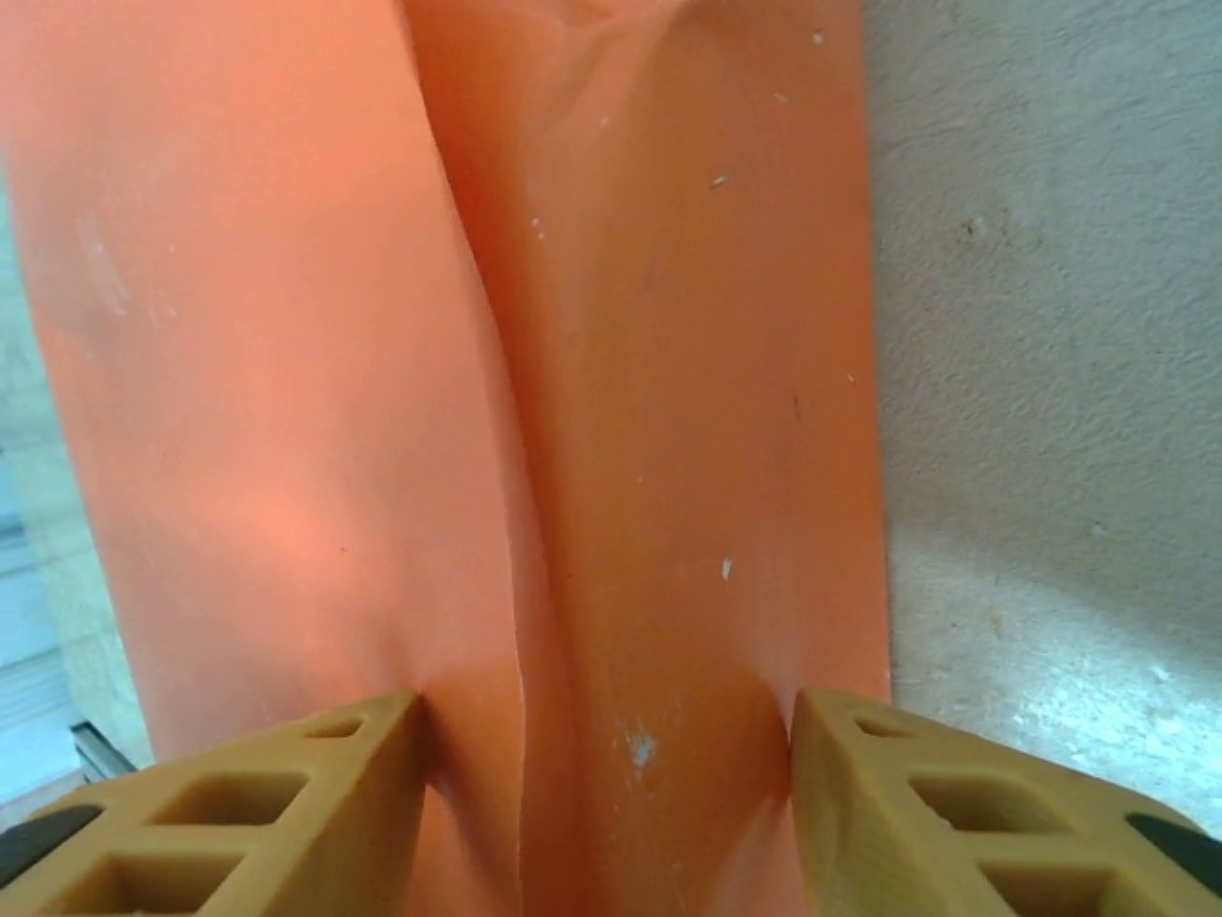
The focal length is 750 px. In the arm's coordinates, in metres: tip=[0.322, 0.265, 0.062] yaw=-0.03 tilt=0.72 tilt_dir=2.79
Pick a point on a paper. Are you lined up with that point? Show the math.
Paper: pixel (650, 383)
Where the gripper would land if lowered vertically: (612, 725)
Offset right in the picture ≈ 0.007 m
Offset up in the picture ≈ 0.043 m
Picture right, in the arm's axes = (cos(yaw), sin(yaw)) = (cos(-0.03), sin(-0.03)) = (1.000, -0.030)
Picture up, in the arm's axes = (-sin(yaw), cos(yaw)) = (0.030, 1.000)
Move = offset right · picture right + offset up · picture up = 0.007 · (1.000, -0.030) + 0.043 · (0.030, 1.000) = (0.008, 0.043) m
Goal = tip + move = (0.322, 0.265) + (0.008, 0.043) = (0.330, 0.308) m
Distance to move = √(0.008² + 0.043²) = 0.044 m
Lined up (within 0.02 m)? 0.044 ≥ 0.02, so no
